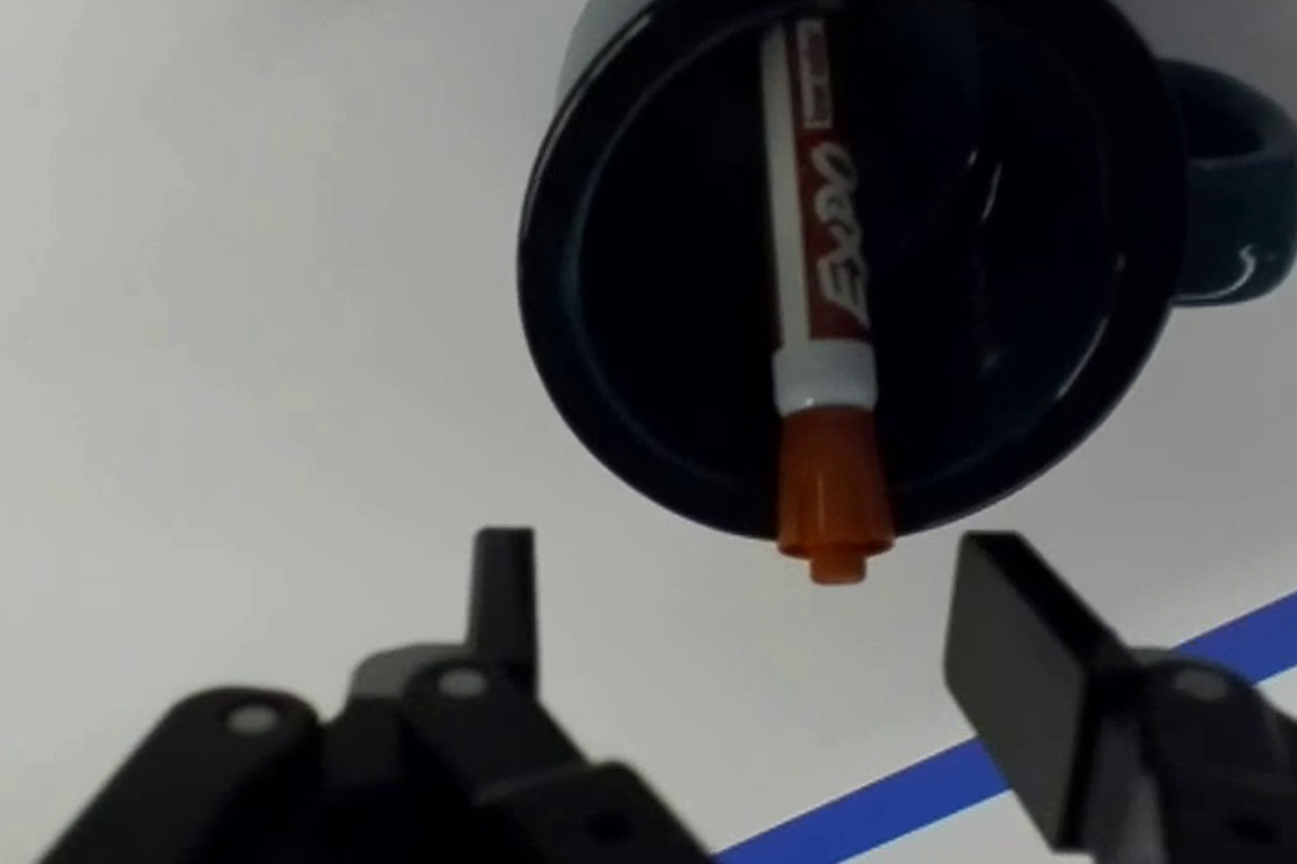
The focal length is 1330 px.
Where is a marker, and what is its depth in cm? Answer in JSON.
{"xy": [834, 522], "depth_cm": 21.8}
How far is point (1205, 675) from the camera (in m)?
0.126
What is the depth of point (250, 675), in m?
0.381
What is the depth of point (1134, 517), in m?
0.332
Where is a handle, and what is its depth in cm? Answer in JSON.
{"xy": [1246, 150], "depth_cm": 22.4}
